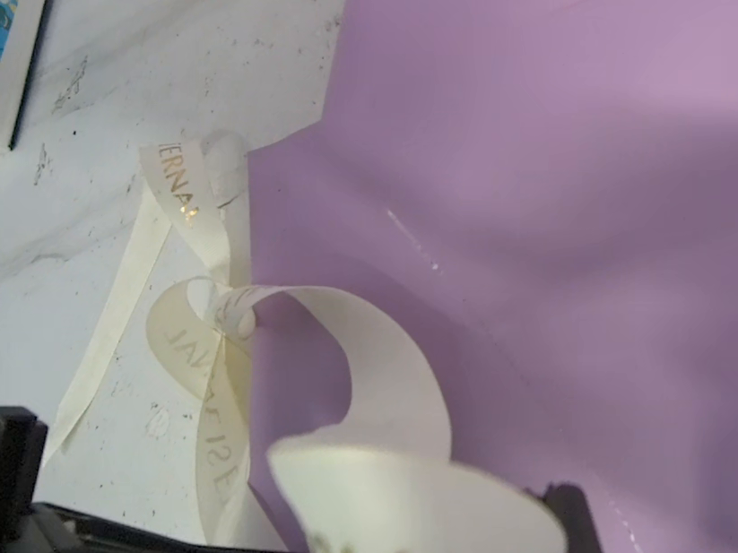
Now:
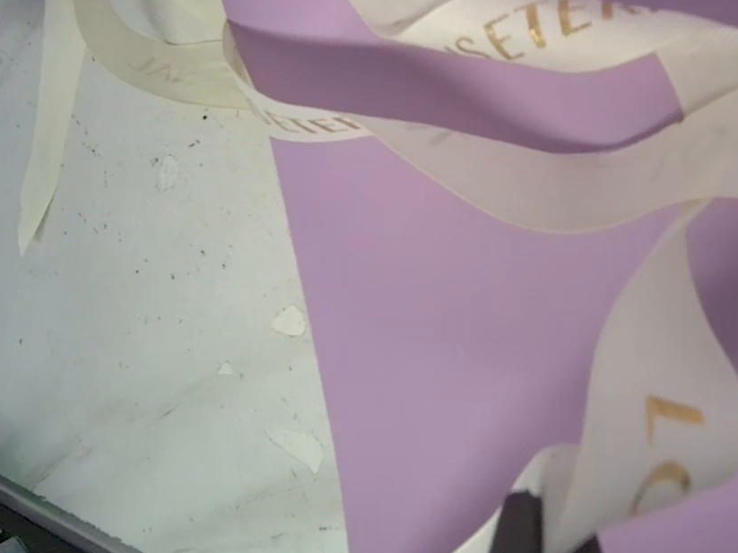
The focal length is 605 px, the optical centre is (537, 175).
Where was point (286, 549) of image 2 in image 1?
out of view
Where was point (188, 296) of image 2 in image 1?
hidden
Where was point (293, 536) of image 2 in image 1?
out of view
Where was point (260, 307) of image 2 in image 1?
out of view
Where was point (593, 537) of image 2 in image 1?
moved
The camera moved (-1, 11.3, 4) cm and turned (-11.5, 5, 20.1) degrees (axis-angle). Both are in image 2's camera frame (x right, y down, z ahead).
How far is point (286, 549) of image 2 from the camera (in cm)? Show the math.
Match in image 1: out of view, so can't triangulate
Estimated depth ≈ 24.3 cm
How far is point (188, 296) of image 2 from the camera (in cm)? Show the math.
Match in image 1: hidden, so can't triangulate
Estimated depth ≈ 25.5 cm
